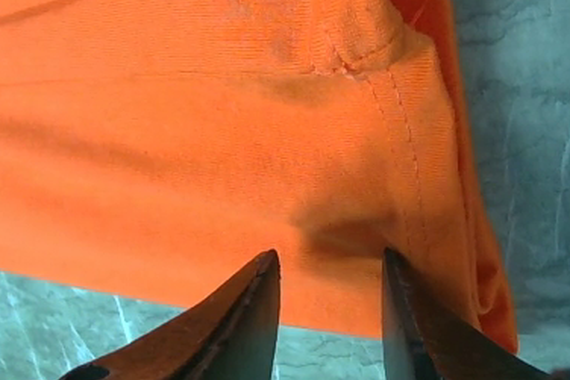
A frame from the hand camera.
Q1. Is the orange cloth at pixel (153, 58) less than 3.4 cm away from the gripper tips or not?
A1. no

